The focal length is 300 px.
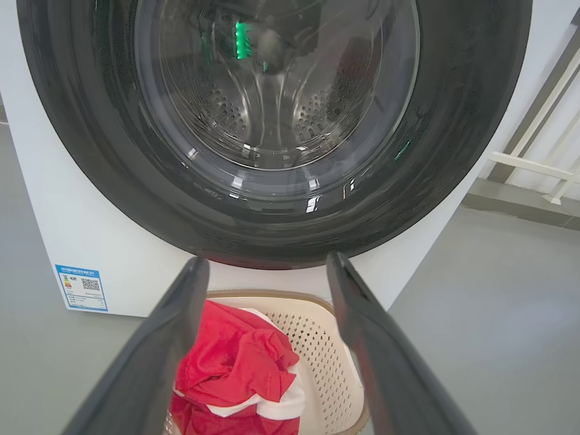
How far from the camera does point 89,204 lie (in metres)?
0.348

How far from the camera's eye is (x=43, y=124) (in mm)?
282

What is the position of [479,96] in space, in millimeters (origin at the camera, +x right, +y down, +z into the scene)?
(188, -119, 292)

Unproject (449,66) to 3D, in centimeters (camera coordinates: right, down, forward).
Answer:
(15.3, -14.5, 28.2)

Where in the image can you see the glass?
(271, 91)

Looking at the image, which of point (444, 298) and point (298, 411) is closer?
point (298, 411)

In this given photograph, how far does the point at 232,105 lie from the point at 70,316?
0.449 metres

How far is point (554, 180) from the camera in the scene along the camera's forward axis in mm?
1287

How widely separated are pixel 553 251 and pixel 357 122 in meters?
1.253

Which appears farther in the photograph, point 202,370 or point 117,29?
point 202,370

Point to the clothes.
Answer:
(235, 368)

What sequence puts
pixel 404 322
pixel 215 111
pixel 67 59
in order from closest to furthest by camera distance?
1. pixel 67 59
2. pixel 215 111
3. pixel 404 322

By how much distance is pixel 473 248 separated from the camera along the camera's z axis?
100.6 centimetres

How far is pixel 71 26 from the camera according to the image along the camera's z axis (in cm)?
23.0

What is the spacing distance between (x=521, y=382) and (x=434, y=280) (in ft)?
0.915

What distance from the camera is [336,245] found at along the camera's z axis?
15.14 inches

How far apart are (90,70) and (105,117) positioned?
1.73 inches

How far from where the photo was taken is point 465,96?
293 mm

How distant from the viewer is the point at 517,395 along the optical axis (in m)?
0.576
